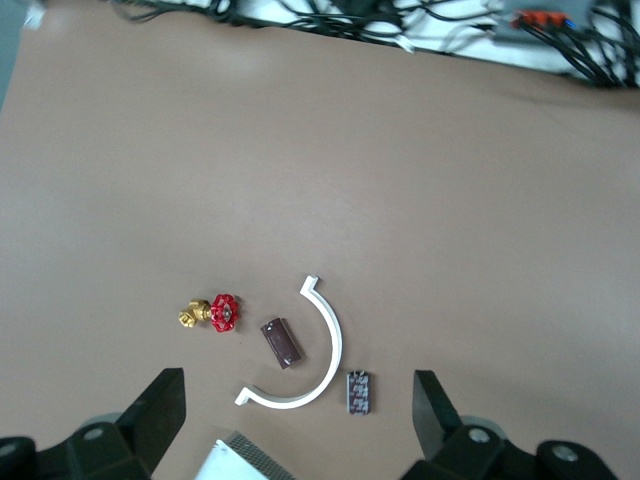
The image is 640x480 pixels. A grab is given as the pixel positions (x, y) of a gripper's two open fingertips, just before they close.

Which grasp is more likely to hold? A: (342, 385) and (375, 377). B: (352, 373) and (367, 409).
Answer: A

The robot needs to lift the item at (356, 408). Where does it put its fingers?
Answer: [[341, 390], [378, 392]]

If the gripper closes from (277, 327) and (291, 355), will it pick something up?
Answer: No

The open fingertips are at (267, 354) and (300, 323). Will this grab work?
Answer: Yes

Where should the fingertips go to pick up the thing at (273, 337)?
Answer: [[270, 312], [297, 371]]

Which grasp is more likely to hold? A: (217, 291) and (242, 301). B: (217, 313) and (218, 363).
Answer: A

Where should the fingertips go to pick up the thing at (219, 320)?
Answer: [[217, 290], [239, 333]]

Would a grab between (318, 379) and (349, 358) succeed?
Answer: No

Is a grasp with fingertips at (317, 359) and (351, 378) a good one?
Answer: Yes

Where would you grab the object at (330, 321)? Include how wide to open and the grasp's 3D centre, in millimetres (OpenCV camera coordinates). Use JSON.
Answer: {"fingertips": [[321, 368], [340, 381]], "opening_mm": 29, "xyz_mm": [10, 169, 500]}

